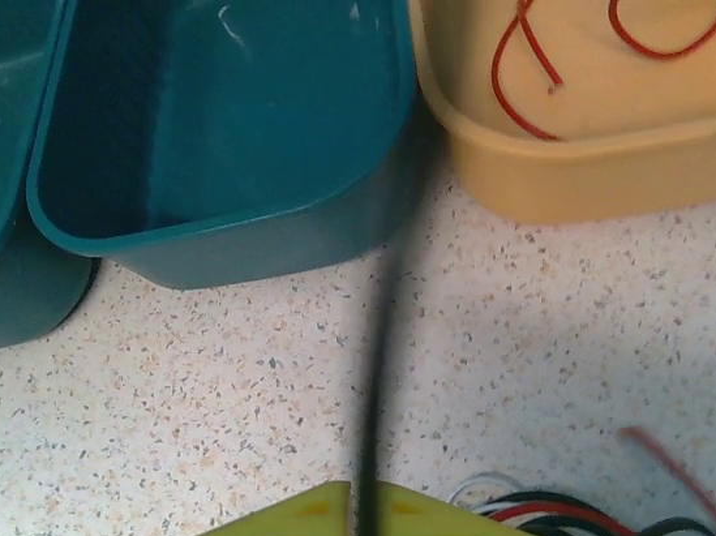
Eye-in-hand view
Question: Would the teal bin at (x=219, y=131) be on the right or left hand side of a person looking over the camera's shoulder?
Answer: left

Question: For someone behind the camera facing the same way, is the orange tray at (x=584, y=171) on their right-hand side?
Answer: yes

